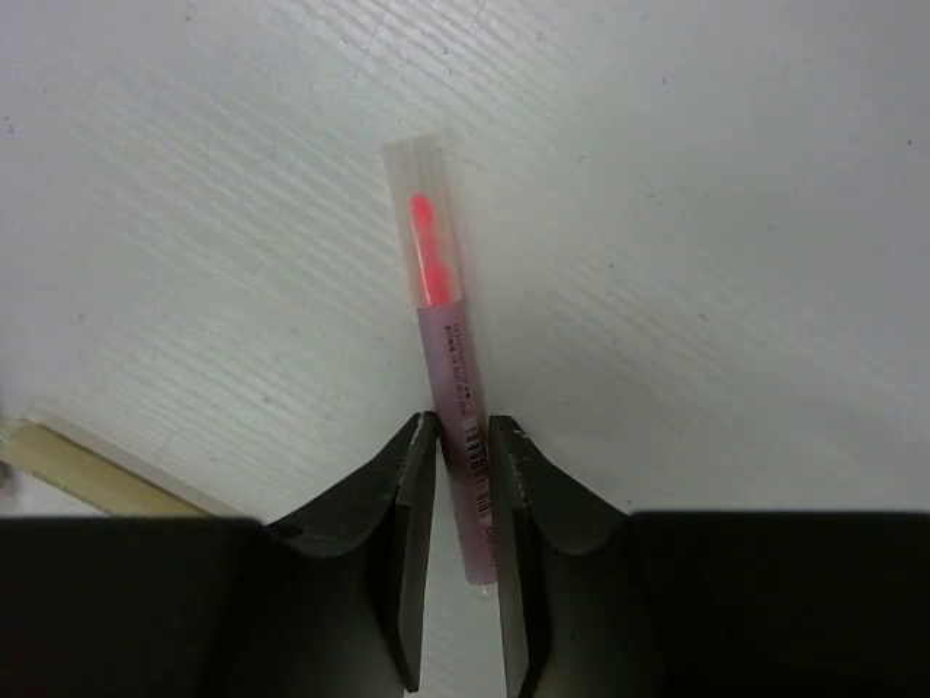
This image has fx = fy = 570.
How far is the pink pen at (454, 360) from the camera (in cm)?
14.2
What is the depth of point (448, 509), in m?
0.15
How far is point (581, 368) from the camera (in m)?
0.14
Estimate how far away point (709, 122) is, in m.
0.13
